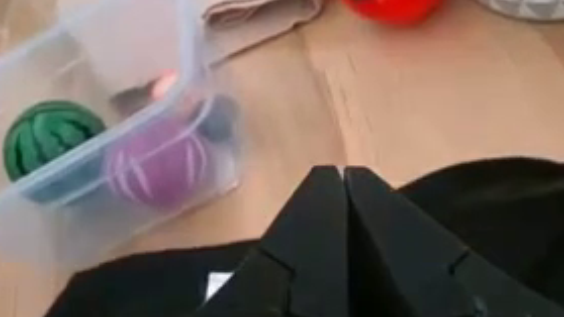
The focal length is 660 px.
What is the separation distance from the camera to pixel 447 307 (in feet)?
0.213

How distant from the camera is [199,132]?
0.314 m

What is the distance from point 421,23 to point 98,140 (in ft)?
0.597

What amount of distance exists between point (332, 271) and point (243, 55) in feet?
1.162

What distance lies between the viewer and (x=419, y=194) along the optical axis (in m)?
0.285

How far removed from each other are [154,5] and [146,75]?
6.8 centimetres

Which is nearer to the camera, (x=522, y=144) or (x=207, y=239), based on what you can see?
(x=522, y=144)

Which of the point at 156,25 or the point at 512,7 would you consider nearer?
the point at 512,7

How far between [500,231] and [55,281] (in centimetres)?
25.0

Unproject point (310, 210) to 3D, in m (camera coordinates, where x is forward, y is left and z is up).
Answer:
(0.089, -0.004, -0.007)

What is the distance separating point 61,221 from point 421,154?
180 millimetres

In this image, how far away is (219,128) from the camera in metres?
0.347

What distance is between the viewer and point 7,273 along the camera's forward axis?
0.410m

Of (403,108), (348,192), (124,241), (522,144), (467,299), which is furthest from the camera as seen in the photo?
(124,241)

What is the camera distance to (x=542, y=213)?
0.255 metres

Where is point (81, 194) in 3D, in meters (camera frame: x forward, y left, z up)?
(0.321, 0.096, -0.017)

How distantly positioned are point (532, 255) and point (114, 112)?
28.7 cm

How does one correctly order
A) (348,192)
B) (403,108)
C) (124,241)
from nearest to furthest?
1. (348,192)
2. (403,108)
3. (124,241)

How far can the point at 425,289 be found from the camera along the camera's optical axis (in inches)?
2.71

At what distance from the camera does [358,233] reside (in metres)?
0.087

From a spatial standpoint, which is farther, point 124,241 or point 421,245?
point 124,241

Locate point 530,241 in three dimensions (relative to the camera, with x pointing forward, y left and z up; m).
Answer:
(0.250, -0.093, -0.031)

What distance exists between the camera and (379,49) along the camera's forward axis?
0.361 metres
